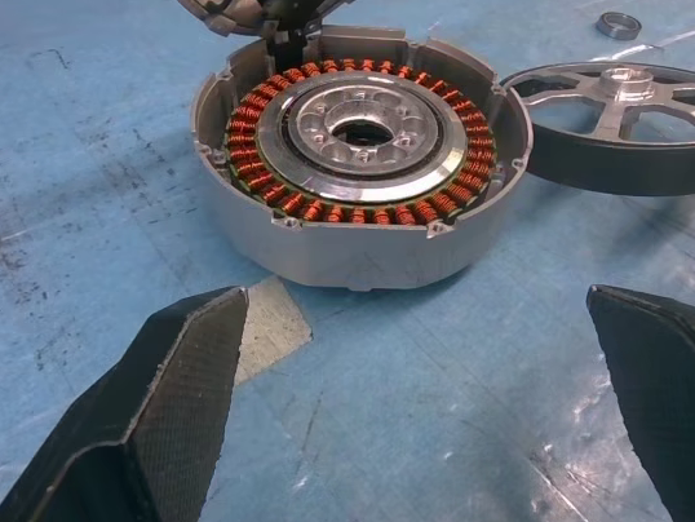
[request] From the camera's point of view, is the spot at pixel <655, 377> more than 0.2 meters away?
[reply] no
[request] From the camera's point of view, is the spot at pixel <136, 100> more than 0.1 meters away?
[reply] yes
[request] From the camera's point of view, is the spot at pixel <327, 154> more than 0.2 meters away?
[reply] no
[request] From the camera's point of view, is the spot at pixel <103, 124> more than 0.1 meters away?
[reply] yes
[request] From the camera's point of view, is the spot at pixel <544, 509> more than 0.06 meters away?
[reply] yes
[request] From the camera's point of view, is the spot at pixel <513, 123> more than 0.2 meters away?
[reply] no
